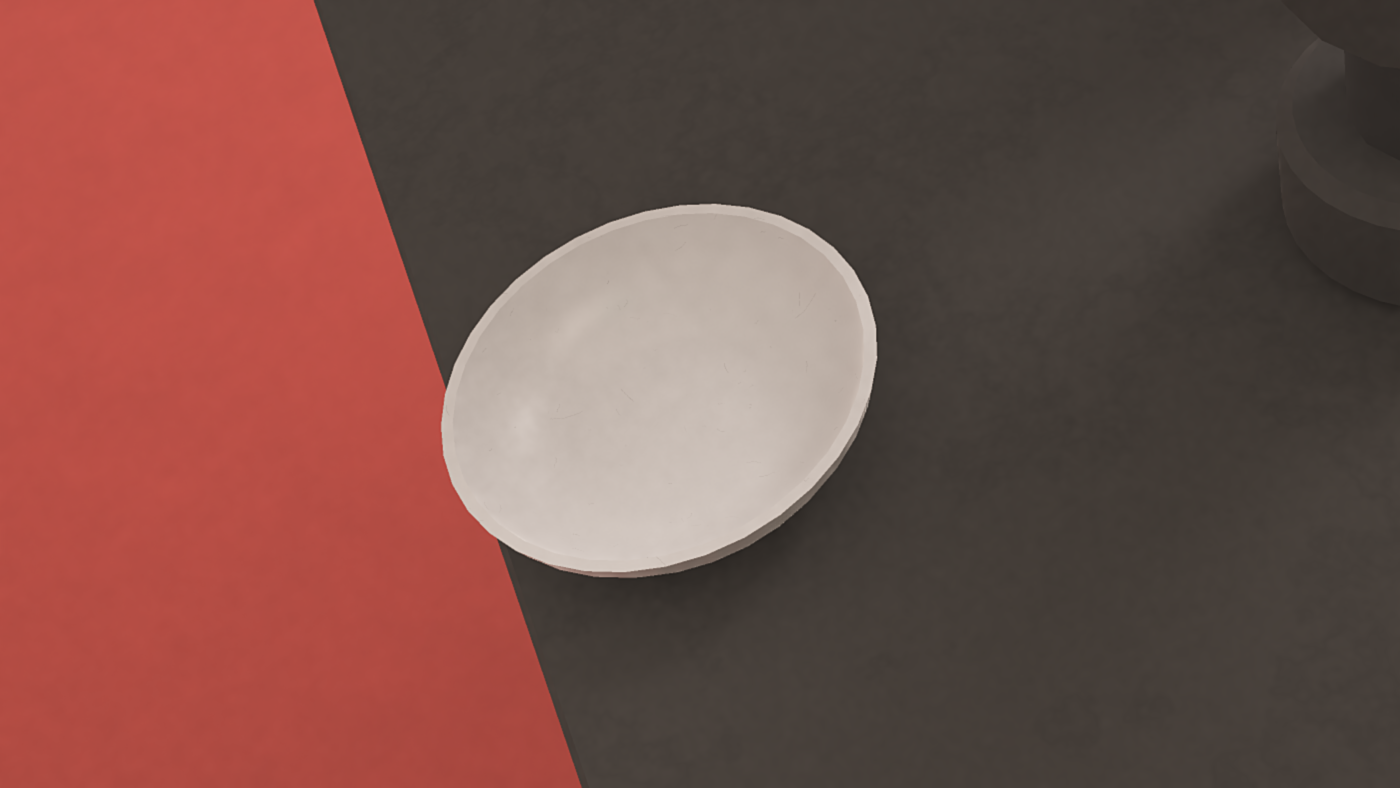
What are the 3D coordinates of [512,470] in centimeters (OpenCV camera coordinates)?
(-4.7, 1.9, 50.1)

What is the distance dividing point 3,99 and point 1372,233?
5.754 feet

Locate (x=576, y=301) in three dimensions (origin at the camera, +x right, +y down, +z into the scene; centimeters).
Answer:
(-3.2, -2.4, 52.4)

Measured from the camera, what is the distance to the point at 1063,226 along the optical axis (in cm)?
51.2

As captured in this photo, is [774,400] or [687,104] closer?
[774,400]

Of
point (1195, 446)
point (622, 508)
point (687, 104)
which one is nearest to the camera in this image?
point (1195, 446)

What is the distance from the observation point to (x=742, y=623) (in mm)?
469

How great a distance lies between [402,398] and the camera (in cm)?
158.8

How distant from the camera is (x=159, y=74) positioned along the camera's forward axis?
1.926 metres

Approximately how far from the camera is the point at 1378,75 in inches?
17.14

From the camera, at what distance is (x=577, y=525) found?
0.491 meters

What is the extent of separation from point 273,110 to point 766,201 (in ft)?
4.520

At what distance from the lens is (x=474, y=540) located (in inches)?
58.39

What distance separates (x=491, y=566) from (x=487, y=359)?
3.172 feet

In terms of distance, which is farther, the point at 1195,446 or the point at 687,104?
the point at 687,104

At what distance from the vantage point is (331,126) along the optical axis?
1.809 metres

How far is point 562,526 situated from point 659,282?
7.4cm

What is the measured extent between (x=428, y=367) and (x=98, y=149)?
0.494 metres

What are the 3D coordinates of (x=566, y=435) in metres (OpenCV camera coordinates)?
(-0.034, 0.011, 0.511)

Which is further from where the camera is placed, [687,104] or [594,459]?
[687,104]

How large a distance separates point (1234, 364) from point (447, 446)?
0.189 meters

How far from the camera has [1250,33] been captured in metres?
0.533

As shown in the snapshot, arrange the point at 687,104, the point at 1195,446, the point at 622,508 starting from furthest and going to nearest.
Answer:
the point at 687,104
the point at 622,508
the point at 1195,446
